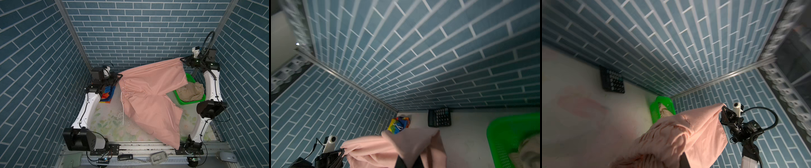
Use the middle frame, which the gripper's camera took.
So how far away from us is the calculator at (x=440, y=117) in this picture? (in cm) 62.5cm
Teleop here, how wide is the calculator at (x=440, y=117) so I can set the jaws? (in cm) 15.2cm
